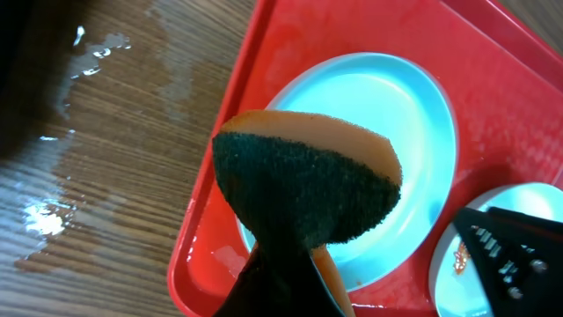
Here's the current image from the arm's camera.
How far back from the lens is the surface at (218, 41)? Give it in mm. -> 174 millimetres
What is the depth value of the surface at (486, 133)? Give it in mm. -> 272 millimetres
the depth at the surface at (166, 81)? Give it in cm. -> 17.1 centimetres
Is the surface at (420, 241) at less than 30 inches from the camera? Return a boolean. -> true
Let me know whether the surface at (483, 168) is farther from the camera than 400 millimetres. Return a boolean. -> false
